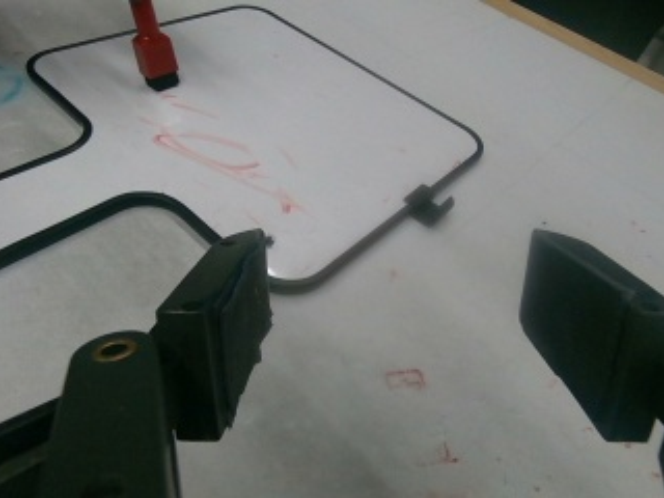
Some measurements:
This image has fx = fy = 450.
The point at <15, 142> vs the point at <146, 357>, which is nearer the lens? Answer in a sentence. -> Pretty sure it's the point at <146, 357>.
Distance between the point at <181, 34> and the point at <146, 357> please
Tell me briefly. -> Close to 11 inches.
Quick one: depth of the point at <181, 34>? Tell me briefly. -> Close to 11 inches.
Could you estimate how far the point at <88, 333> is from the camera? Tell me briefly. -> Close to 6 inches.
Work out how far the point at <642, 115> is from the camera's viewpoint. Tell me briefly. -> Somewhere near 12 inches.
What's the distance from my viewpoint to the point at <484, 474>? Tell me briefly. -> Maybe 5 inches.
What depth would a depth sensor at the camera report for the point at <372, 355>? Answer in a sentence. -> The camera is 6 inches from the point at <372, 355>.
